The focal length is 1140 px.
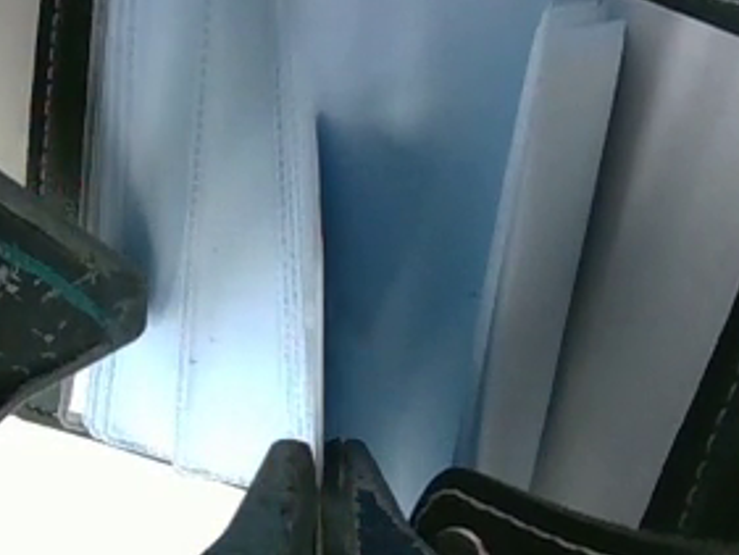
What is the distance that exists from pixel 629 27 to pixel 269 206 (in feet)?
0.194

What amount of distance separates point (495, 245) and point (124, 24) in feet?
0.217

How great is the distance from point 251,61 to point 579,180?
51mm

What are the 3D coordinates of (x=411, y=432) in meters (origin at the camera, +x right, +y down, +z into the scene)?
(0.006, 0.024, 0.175)

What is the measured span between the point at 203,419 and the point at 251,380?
13mm

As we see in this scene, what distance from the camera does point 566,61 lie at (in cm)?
15.5

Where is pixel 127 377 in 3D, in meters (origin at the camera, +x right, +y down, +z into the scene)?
(-0.042, 0.017, 0.195)

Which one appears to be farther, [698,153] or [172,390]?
[172,390]

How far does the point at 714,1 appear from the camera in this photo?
16.1cm

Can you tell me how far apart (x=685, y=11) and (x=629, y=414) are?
61mm

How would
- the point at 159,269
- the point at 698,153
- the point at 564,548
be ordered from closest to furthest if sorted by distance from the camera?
1. the point at 564,548
2. the point at 698,153
3. the point at 159,269

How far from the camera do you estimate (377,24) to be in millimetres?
160

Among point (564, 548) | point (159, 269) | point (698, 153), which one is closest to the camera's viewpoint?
point (564, 548)

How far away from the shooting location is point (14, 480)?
0.711 feet

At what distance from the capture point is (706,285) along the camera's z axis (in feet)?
0.555

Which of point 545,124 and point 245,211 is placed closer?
point 545,124

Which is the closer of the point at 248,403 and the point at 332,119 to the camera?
the point at 332,119

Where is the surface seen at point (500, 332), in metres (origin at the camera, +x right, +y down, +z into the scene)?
(0.019, 0.008, 0.167)

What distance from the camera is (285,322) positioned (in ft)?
0.597

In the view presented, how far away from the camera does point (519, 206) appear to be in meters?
0.159

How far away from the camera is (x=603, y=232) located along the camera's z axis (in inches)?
6.88

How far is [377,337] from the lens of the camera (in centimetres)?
17.3

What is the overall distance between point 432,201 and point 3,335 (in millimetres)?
64
